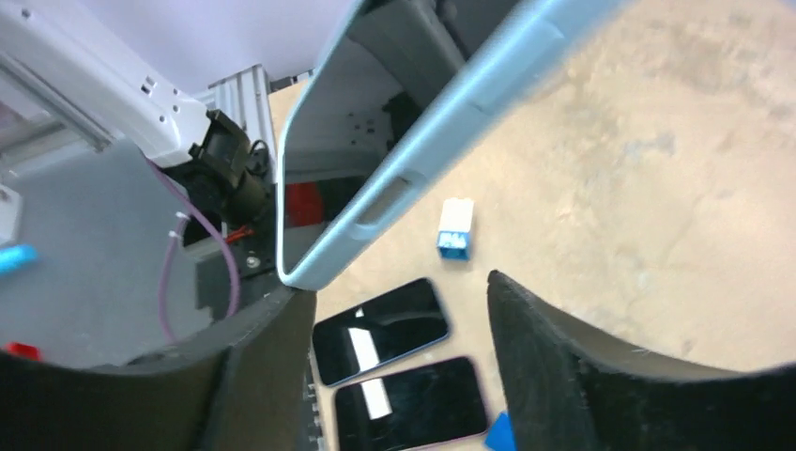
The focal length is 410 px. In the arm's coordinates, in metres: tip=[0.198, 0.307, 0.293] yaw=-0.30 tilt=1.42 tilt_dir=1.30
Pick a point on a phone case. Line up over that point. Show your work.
Phone case: pixel (545, 25)
Spot straight below the gripper: (468, 424)
Gap right in the picture ≈ 0.046 m
Gap up in the picture ≈ 0.000 m
Picture right, in the arm's axes = (cos(yaw), sin(yaw)) = (cos(-0.30), sin(-0.30)) = (0.955, -0.296)
Picture up, in the arm's axes = (-sin(yaw), cos(yaw)) = (0.296, 0.955)
Move = gap right * picture right + gap up * picture up = 0.046 * (0.955, -0.296) + 0.000 * (0.296, 0.955) = (0.044, -0.014) m
Goal = tip + move = (0.198, 0.307) + (0.044, -0.014) = (0.242, 0.293) m
Length of the move = sqrt(0.044^2 + (-0.014)^2) = 0.046 m
Lined up before moving (within 0.02 m)? 0.046 >= 0.02, so no
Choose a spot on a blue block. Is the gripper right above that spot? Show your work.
Blue block: pixel (451, 240)
Spot straight below the gripper: (468, 424)
Gap right in the picture ≈ 0.002 m
Gap up in the picture ≈ 0.171 m
Picture right, in the arm's axes = (cos(yaw), sin(yaw)) = (cos(-0.30), sin(-0.30)) = (0.955, -0.296)
Picture up, in the arm's axes = (-sin(yaw), cos(yaw)) = (0.296, 0.955)
Move = gap right * picture right + gap up * picture up = 0.002 * (0.955, -0.296) + 0.171 * (0.296, 0.955) = (0.053, 0.163) m
Goal = tip + move = (0.198, 0.307) + (0.053, 0.163) = (0.251, 0.470) m
Length of the move = sqrt(0.053^2 + 0.163^2) = 0.171 m
Lined up (within 0.02 m)? 0.171 >= 0.02, so no
